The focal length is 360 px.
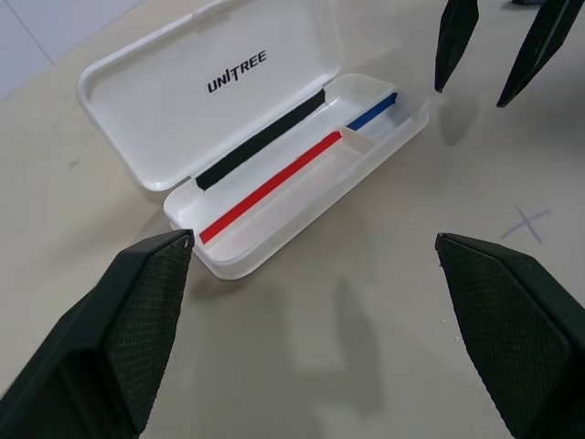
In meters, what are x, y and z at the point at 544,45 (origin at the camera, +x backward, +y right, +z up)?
(-0.188, 0.134, 0.094)

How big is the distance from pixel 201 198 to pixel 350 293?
137 millimetres

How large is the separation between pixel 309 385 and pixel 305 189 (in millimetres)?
132

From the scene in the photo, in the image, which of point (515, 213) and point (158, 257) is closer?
point (158, 257)

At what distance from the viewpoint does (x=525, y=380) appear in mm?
66

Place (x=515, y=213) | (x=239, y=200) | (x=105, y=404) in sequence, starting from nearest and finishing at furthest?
(x=105, y=404)
(x=515, y=213)
(x=239, y=200)

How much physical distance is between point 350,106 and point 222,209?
5.61 inches

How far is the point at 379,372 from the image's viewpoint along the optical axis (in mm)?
167

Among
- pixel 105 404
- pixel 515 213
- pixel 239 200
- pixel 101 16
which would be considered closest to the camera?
pixel 105 404

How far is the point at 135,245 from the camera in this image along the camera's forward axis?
0.08m

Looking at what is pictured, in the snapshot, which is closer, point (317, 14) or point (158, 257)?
point (158, 257)

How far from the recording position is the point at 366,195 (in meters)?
0.24

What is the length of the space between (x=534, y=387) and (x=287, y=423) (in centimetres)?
12.5

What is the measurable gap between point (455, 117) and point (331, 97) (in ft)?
0.34

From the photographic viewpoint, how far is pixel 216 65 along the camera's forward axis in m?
0.24

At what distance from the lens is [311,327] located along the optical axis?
0.19 metres

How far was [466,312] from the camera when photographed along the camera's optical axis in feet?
0.29

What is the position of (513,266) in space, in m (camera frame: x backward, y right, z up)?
(-0.072, 0.045, -0.009)

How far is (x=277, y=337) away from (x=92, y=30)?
23.45 inches

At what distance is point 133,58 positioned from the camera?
0.20m

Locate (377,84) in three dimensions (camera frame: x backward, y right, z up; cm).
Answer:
(-29.6, 7.1, 11.3)

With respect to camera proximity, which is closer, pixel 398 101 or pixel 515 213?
pixel 515 213

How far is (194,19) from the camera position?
0.21 m
